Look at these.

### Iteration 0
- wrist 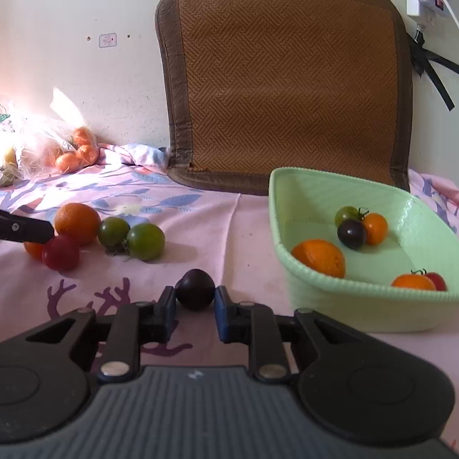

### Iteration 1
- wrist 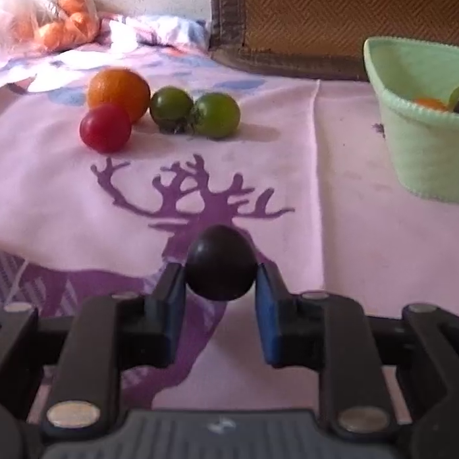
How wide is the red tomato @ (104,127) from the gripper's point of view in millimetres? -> 30
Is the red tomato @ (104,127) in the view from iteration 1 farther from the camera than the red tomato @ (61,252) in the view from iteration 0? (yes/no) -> yes
